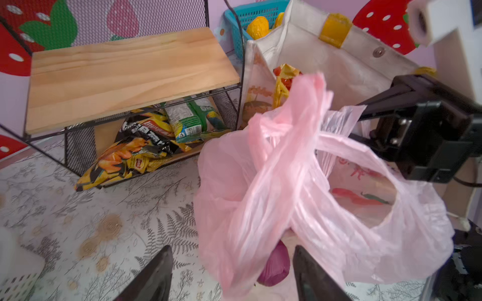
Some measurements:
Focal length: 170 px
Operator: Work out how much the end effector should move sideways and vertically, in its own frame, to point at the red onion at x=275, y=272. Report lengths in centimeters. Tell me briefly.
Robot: Go 6.6 cm right and 17.6 cm down.
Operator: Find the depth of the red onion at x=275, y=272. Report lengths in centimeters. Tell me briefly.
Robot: 26.0 cm, roughly.
